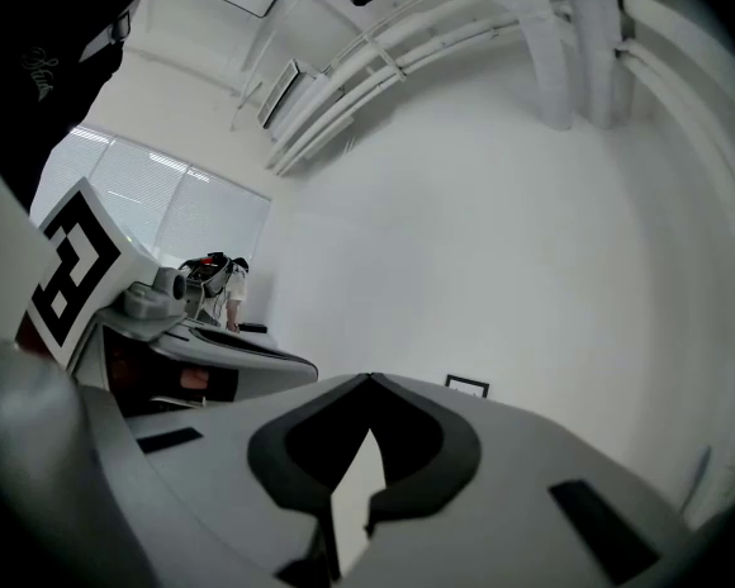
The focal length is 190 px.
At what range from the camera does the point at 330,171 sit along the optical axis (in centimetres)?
174.2

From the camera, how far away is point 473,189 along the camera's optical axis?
68.3cm

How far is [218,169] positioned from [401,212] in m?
2.276

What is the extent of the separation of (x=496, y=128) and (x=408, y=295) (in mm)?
932

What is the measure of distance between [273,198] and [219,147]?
3.124 ft

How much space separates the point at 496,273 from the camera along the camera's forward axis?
0.588 m

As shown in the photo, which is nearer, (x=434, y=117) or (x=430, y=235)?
(x=430, y=235)

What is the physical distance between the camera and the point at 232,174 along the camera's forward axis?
5.760ft

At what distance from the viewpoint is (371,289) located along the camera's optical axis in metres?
0.996

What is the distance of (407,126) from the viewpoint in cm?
106.0

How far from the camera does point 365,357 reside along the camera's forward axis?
93.7 cm

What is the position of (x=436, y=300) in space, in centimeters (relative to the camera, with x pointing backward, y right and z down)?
(-73.3, 27.5, 3.0)

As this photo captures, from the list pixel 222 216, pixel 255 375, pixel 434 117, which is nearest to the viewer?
pixel 255 375

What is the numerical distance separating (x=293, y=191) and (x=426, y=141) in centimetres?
195.8

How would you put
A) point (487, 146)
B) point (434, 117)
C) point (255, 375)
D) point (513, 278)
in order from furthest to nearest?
point (434, 117) > point (487, 146) > point (513, 278) > point (255, 375)

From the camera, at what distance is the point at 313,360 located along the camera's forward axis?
1.251 meters

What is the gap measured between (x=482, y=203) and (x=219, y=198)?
2.504 metres

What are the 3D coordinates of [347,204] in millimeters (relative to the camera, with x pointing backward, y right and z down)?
(-1339, -150, -669)

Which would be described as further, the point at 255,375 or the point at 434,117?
the point at 434,117

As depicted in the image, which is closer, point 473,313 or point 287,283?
point 473,313

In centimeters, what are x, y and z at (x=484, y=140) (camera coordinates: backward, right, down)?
(-65.7, 55.9, -73.0)

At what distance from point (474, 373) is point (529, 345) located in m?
0.202

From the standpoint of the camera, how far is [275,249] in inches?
85.66
